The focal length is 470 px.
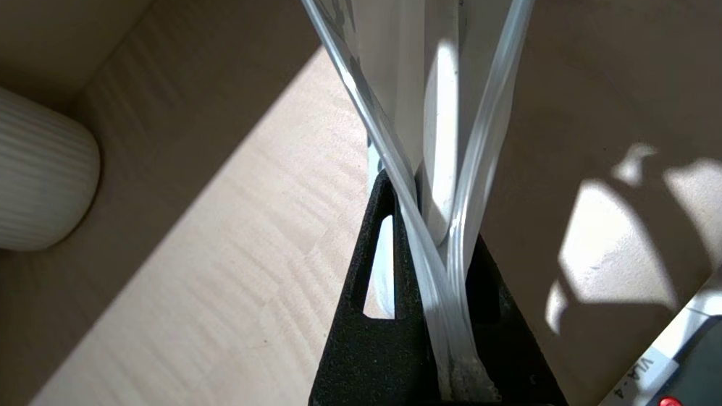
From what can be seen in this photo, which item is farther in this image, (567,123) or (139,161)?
(139,161)

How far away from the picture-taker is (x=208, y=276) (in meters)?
0.25

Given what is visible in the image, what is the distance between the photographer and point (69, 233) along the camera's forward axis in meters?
0.30

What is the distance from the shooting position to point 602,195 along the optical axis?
190 mm

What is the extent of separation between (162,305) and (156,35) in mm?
185

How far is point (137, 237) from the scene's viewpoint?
0.915ft

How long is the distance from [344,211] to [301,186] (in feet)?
0.10

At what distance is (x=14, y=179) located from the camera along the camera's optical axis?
261 millimetres

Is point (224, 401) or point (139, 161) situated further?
point (139, 161)

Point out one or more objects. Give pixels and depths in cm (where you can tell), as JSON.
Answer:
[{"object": "printed bag", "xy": [408, 56]}, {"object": "desk", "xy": [212, 273], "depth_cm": 25.1}]

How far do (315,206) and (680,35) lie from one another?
0.589ft

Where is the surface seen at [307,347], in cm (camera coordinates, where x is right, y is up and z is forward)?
(-2.5, -6.7, 22.0)

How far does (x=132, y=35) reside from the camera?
333 mm

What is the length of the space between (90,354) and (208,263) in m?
0.09

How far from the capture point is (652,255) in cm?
18.0

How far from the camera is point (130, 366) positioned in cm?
25.4

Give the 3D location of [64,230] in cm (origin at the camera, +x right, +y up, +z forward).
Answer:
(-18.4, -1.7, 29.6)

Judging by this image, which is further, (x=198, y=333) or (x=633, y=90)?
(x=198, y=333)
